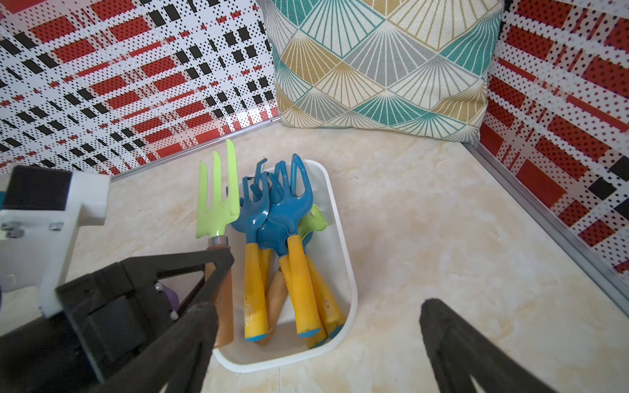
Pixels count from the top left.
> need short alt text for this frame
Gripper holding garden fork over tool bin
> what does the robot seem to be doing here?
It seems to be moving small garden hand tools into or out of a white bin.
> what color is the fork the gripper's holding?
It has light green prongs and a brown handle.
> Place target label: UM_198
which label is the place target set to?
The place target is set to UM_198.
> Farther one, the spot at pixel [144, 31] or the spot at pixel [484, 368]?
The spot at pixel [144, 31]
